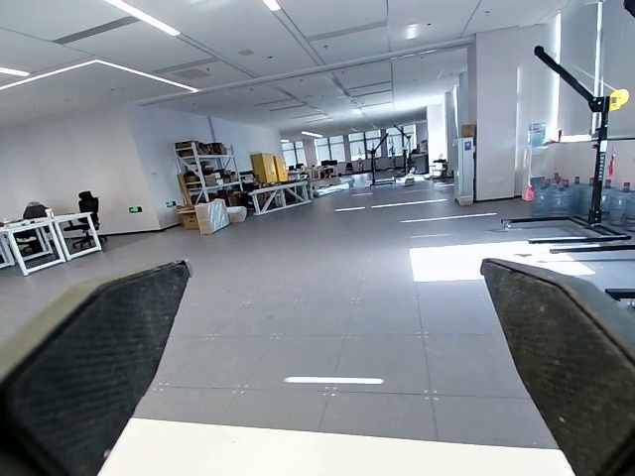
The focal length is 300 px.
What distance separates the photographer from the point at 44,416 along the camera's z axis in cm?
4.9

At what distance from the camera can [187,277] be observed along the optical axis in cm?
9.9

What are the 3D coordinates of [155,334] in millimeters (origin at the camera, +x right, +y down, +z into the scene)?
(-47, 22, 81)

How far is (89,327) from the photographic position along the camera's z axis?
0.196ft

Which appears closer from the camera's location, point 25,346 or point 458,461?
point 25,346

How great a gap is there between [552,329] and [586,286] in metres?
0.012

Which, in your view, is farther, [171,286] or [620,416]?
[171,286]

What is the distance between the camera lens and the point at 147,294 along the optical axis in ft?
0.258

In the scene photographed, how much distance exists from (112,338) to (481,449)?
1.528ft

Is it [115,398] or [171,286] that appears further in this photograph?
[171,286]

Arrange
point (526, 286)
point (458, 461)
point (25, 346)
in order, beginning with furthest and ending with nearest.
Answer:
1. point (458, 461)
2. point (526, 286)
3. point (25, 346)

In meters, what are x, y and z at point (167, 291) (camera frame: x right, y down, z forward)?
(-0.047, 0.011, 0.087)

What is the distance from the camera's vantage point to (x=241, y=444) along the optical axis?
0.448 m

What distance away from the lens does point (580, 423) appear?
2.34 inches

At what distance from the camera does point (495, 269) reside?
0.300 feet

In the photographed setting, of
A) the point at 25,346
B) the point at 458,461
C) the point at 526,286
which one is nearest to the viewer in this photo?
the point at 25,346

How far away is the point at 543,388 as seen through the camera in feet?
0.231

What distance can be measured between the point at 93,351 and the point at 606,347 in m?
0.097

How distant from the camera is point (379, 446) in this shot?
1.360ft

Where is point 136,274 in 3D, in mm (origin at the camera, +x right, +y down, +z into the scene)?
(-48, 5, 75)
